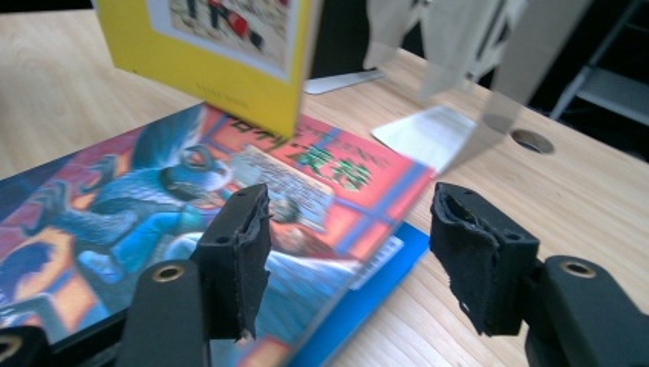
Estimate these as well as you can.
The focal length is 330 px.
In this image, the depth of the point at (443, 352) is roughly 18.4 cm.
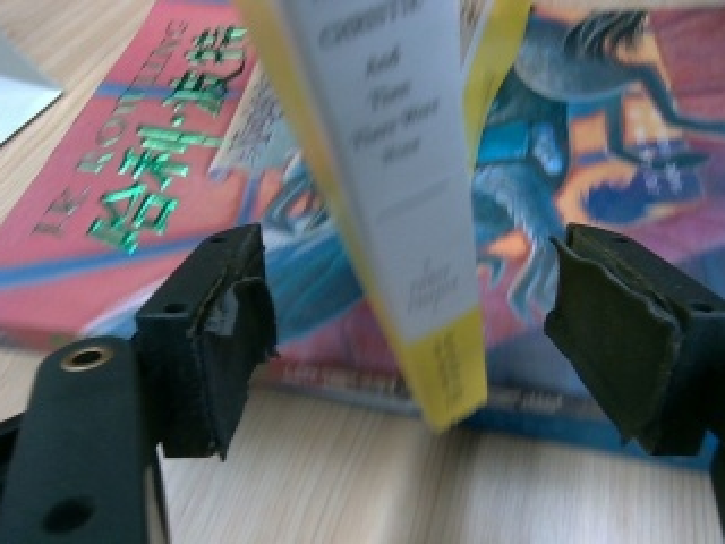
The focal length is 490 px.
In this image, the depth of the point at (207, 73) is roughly 18.3 cm.
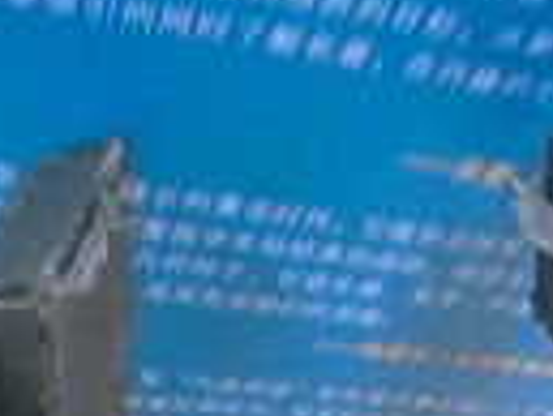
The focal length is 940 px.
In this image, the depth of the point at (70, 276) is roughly 7.3 cm.
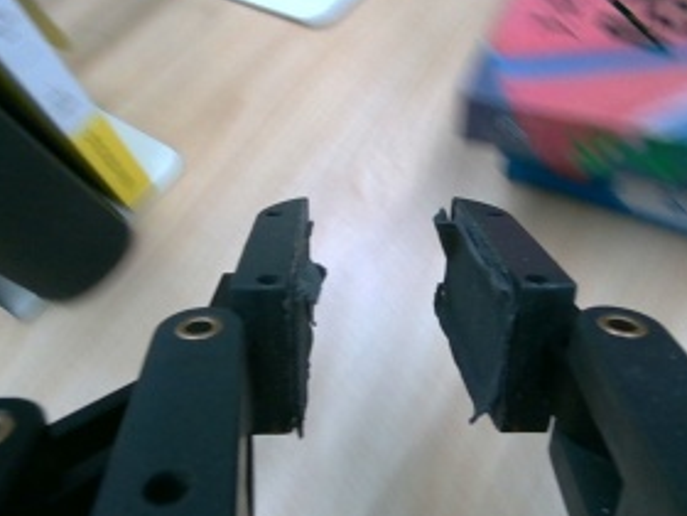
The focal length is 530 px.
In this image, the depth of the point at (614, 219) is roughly 16.0 cm.
